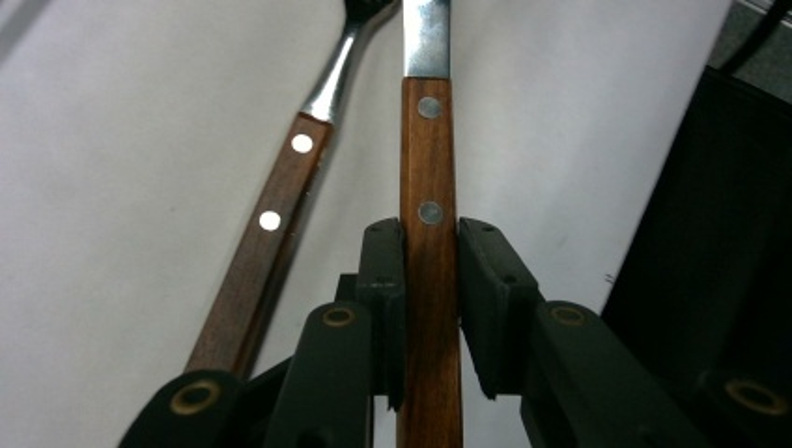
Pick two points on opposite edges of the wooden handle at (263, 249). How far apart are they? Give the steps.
True size ≈ 1.5 cm
Edge pixels: (242, 240), (288, 260)
Apparent size = √((288 - 242)² + (260 - 240)²) = 50 px
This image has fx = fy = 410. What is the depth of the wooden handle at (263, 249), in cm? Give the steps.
Depth = focal length × true size / apparent size = 410 × 1.5 / 50 = 12.3 cm
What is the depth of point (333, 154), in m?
0.140
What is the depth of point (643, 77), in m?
0.153
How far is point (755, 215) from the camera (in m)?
0.196
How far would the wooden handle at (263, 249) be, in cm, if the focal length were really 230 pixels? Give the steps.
Depth = focal length × true size / apparent size = 230 × 1.5 / 50 = 6.9 cm
